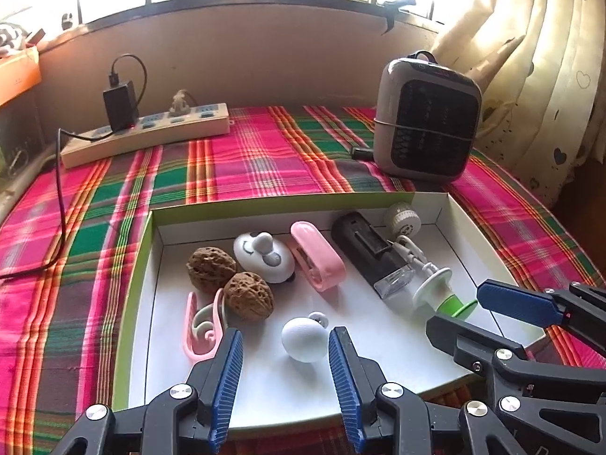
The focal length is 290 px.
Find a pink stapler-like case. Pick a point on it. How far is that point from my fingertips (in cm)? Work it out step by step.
Where the fingertips would meet: pixel (284, 337), depth ≈ 13.1 cm
Pink stapler-like case: pixel (318, 255), depth ≈ 17.6 cm
Ahead = object depth - fingertip depth = 17.6 - 13.1 = 4.5 cm
Right of the fingertips ≈ 2.1 cm
Down from the fingertips ≈ -3.9 cm
Total distance = sqrt(ahead^2 + right^2 + down^2) = sqrt(4.5^2 + 2.1^2 + (-3.9)^2) = 6.3 cm
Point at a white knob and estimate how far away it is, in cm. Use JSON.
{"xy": [306, 340], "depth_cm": 14.0}
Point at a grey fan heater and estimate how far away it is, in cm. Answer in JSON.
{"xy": [425, 126], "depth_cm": 24.4}
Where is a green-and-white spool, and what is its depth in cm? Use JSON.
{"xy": [440, 293], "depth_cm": 15.9}
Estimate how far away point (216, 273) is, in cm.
16.5
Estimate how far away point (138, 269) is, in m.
0.15
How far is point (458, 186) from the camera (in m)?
0.30
